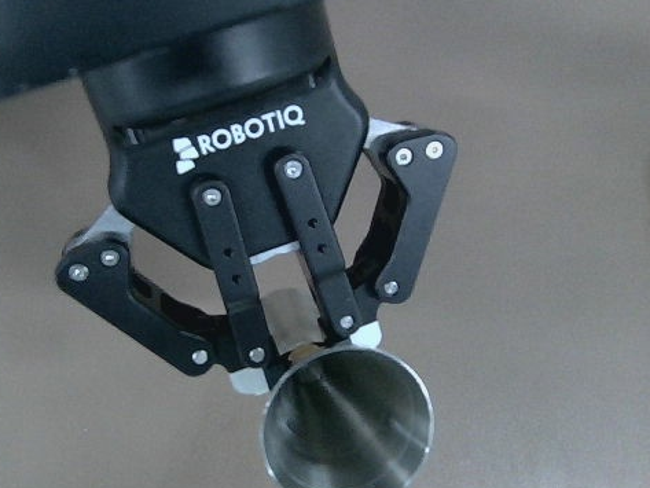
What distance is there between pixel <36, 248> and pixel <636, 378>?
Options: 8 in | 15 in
15 in
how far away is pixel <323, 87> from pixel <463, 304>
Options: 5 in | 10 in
10 in
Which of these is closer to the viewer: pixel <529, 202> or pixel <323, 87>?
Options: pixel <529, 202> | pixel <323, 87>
pixel <323, 87>
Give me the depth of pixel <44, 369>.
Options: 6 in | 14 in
14 in
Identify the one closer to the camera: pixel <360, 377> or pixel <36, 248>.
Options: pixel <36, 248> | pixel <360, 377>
pixel <360, 377>
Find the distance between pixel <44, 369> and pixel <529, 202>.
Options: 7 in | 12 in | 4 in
12 in
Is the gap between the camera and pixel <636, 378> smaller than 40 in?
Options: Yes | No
Yes
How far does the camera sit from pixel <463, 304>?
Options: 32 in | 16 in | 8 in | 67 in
16 in
